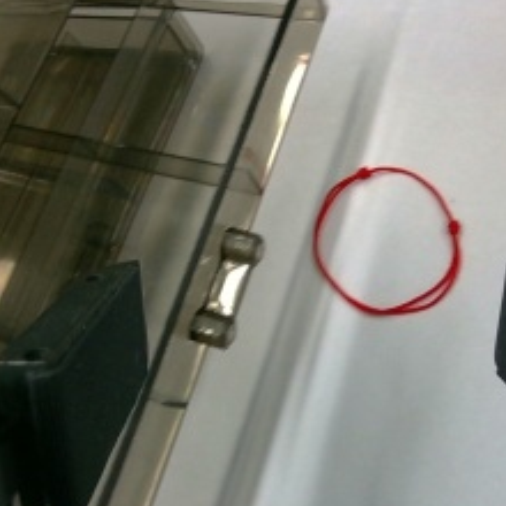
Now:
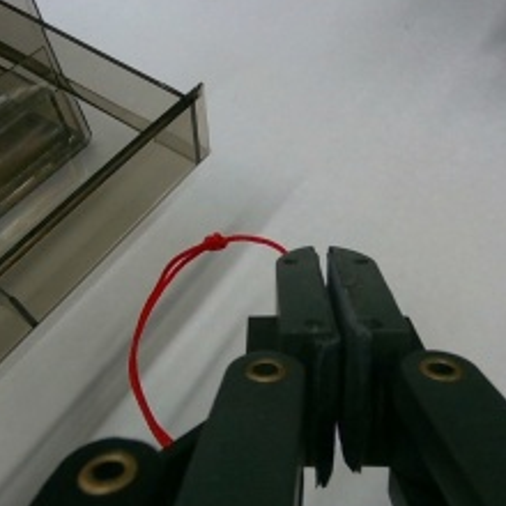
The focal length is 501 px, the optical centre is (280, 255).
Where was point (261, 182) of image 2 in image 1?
[369, 25]
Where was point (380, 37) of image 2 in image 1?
out of view
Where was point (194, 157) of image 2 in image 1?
[318, 17]
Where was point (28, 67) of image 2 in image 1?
[147, 5]
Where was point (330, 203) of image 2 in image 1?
[442, 16]
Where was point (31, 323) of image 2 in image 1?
[259, 192]
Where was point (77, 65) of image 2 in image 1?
out of view
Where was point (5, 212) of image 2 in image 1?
[169, 140]
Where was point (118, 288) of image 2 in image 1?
[291, 160]
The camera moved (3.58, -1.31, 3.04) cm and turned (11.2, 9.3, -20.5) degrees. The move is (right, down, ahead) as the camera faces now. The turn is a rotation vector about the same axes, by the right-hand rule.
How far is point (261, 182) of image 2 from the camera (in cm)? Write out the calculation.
Same point in image 1: (369, 25)
Lens distortion: small
With the camera's turn undone = (369, 25) rotated by (-11.2, -9.3, 20.5) degrees = (337, 165)
Disparity in x = 337 - 261 = 76 px
Pixels from centre = 337 - 280 = 57 px
Depth = (focal length × move right - pixels from centre × move ahead) / disparity = (501 × 3.58 - 57 × 3.04) / 76 = (1793.58 - 173.28) / 76 = 1620.3 / 76 = 21.3 cm
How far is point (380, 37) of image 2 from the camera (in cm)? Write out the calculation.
Same point in image 1: out of view, so can't triangulate
Depth ≈ 26.7 cm
